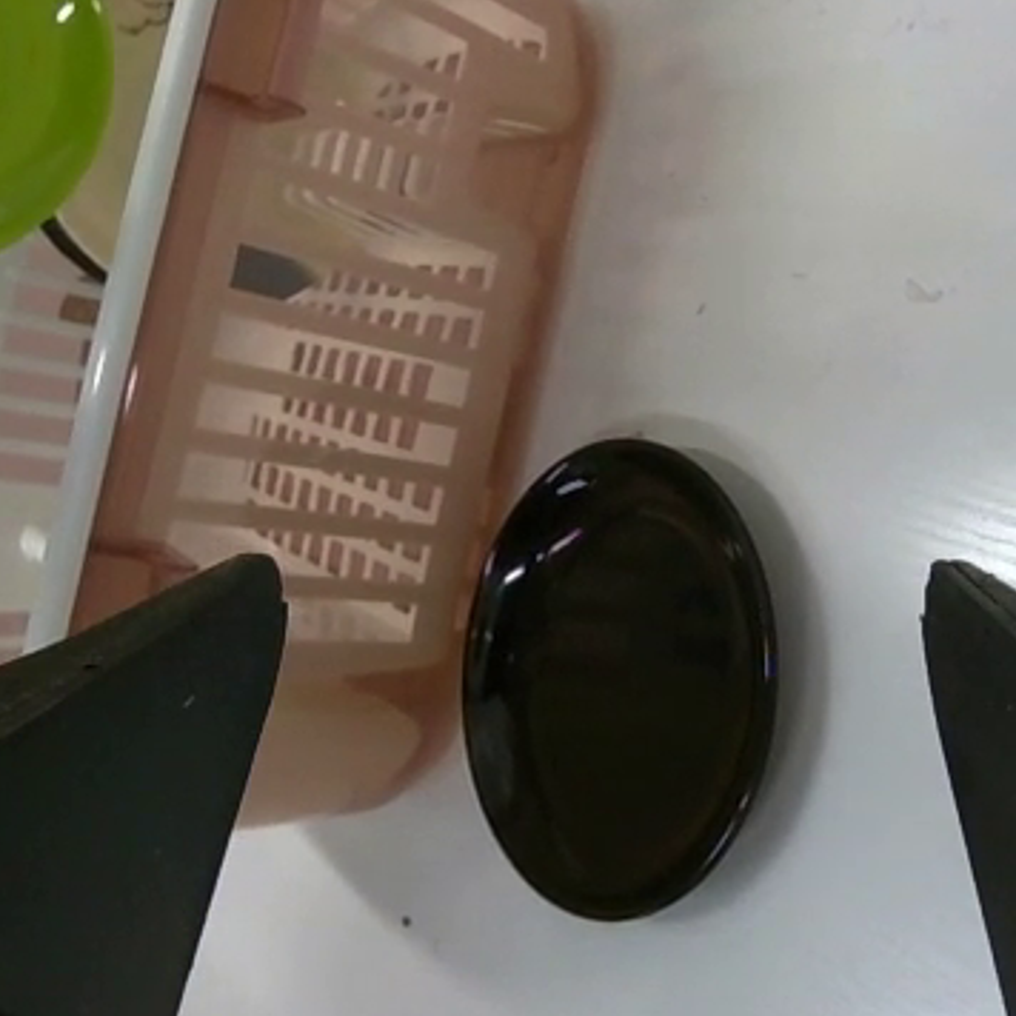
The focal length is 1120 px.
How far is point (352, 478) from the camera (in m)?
0.382
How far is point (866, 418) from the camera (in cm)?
31.6
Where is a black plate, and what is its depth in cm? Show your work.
Position in the image: (623, 680)
Edges: (620, 440), (620, 920)
Apparent size = 920 - 440 = 480 px
Real size ≈ 14.7 cm
Depth = focal length × real size / apparent size = 1120 × 14.7 / 480 = 34.3 cm
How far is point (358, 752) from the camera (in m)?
0.410
